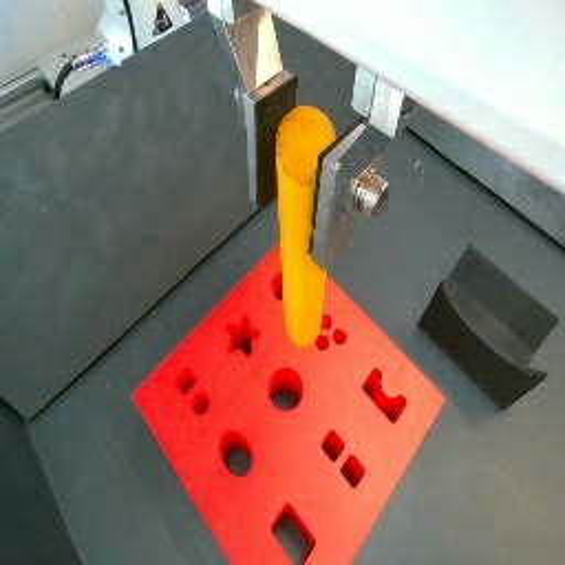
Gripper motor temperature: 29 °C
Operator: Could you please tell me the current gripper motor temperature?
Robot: 29 °C
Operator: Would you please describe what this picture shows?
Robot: A robot gripper holds a yellow-orange rod above a red board with variously shaped holes, with a dark curved block resting nearby on a grey surface.
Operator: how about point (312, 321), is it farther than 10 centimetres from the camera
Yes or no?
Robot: yes
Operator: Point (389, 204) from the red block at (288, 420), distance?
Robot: 31.3 centimetres
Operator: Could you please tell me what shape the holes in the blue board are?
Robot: The board with holes is actually red, and its holes come in various shapes, including round ones, a star and a diamond.
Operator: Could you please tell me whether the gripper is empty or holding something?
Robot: Holding something
